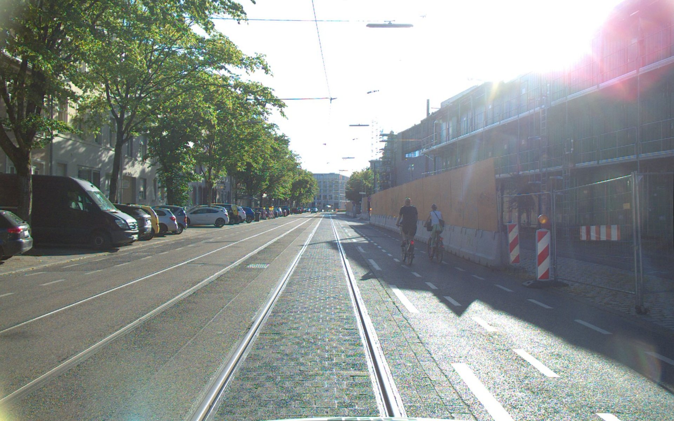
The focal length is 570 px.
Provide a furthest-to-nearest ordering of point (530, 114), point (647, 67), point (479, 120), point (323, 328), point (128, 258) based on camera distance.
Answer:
point (479, 120) → point (530, 114) → point (647, 67) → point (128, 258) → point (323, 328)

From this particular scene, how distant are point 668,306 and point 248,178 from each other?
214 feet

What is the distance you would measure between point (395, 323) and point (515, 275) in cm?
749

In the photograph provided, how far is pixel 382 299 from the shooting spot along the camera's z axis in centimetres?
956

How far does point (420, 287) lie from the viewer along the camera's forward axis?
11.1 m

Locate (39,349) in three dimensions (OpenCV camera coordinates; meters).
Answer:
(-3.20, 1.43, 5.99)

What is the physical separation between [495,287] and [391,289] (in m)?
2.31

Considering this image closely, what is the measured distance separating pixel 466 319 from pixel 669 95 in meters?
16.3

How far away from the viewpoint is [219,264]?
14.9 metres

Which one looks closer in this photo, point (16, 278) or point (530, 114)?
point (16, 278)

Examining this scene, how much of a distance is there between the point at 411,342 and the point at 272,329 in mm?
1758

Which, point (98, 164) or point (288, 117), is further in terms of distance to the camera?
point (98, 164)

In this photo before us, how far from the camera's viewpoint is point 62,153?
3088 centimetres

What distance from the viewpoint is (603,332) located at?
24.1 feet

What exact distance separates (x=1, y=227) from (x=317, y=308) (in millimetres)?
11054

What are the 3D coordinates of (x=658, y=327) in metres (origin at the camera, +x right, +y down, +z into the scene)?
(4.36, 1.59, 7.81)

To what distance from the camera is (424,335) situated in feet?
22.9

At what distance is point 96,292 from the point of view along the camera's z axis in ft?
32.2

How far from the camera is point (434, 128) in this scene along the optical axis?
49041mm

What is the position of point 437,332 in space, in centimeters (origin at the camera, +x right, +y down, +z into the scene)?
(120, 151, 719)

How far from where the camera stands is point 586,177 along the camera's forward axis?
1001 inches

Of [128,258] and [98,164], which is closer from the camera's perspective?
[128,258]

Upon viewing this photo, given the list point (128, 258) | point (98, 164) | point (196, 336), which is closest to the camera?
point (196, 336)
